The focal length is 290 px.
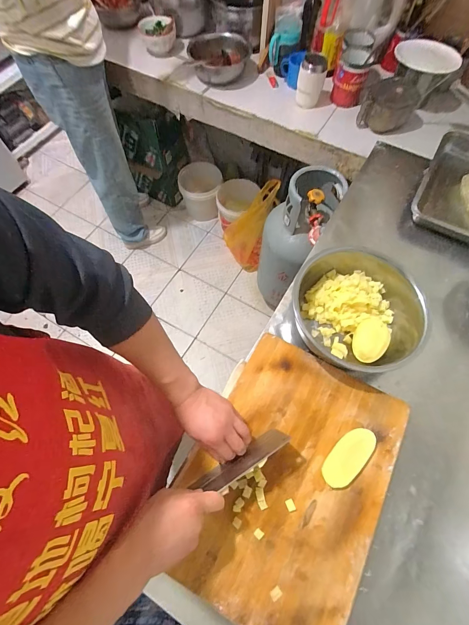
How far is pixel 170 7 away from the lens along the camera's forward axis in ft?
3.577

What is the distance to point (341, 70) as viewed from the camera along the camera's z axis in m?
0.961

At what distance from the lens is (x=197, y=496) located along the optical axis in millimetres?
378

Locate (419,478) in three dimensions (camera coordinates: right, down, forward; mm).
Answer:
(331, 300, 511)

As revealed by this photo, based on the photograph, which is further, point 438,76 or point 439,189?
point 438,76

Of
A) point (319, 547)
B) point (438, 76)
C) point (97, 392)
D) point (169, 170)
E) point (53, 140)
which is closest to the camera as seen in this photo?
point (97, 392)

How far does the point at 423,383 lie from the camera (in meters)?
0.594

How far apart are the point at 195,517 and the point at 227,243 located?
1.471m

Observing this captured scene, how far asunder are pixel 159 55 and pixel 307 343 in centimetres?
129.9

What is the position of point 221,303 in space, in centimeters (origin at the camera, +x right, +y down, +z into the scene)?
(-7.3, -4.4, 154.6)

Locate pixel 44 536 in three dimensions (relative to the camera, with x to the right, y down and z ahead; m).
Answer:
(-0.161, 0.190, 0.232)

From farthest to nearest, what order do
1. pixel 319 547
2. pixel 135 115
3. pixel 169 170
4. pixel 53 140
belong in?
pixel 53 140, pixel 169 170, pixel 135 115, pixel 319 547

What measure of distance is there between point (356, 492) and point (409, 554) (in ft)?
0.386

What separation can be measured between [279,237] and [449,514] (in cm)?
85.5

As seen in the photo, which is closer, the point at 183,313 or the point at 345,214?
the point at 345,214

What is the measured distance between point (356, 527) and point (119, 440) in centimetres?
40.4

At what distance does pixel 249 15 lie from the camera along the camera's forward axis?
1.025m

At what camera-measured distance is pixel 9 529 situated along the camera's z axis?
7.99 inches

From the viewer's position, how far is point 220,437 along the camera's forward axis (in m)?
0.429

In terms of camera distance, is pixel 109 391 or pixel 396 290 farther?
pixel 396 290

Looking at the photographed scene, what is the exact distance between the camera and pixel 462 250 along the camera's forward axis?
0.707m

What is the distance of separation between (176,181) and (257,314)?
0.903 metres

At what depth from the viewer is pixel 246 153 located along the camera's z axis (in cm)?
158.1
